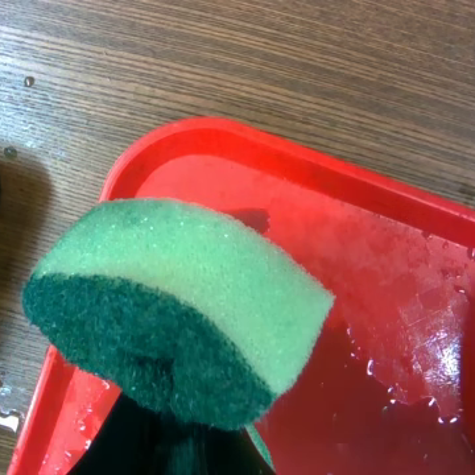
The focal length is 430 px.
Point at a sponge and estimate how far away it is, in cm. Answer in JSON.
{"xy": [176, 310], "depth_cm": 6.3}
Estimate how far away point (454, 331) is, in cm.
21.0
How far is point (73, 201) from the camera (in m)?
0.211
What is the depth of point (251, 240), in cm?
7.4
